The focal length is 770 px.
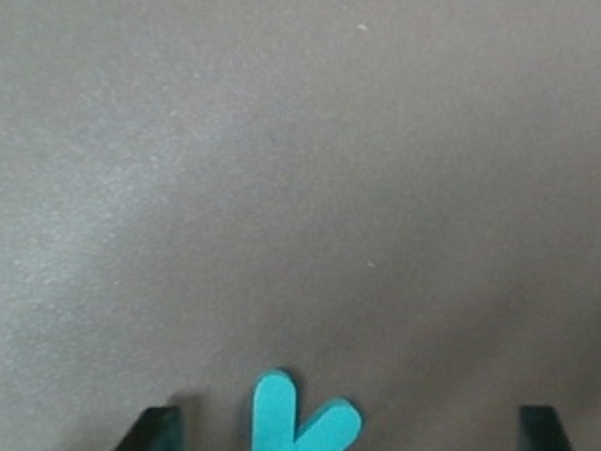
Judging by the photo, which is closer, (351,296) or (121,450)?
(121,450)

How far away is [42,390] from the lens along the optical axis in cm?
16.6

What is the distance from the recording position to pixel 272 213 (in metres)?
0.170

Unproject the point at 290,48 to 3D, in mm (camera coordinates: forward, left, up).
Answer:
(172, 2, 40)

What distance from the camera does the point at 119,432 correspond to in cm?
16.7

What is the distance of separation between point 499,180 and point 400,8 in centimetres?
4.6

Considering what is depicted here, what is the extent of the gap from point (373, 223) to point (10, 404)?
0.083 m

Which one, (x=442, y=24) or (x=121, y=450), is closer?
(x=121, y=450)

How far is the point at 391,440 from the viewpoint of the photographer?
0.170 meters

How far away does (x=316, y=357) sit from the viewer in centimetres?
17.0

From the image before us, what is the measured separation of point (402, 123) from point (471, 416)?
0.067 metres

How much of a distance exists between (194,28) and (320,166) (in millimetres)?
42

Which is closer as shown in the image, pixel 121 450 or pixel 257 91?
pixel 121 450

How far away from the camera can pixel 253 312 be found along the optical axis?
169 millimetres

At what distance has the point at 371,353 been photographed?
0.170 metres

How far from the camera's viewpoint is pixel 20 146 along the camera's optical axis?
0.551 feet

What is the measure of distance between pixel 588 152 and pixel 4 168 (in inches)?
5.12

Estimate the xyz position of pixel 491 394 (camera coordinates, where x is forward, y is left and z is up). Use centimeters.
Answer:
(17.1, -4.3, -3.8)

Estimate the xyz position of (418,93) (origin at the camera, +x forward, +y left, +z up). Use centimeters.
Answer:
(17.3, -2.7, 3.1)

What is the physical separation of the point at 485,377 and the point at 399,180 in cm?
4.8

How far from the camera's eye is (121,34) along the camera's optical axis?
170 millimetres
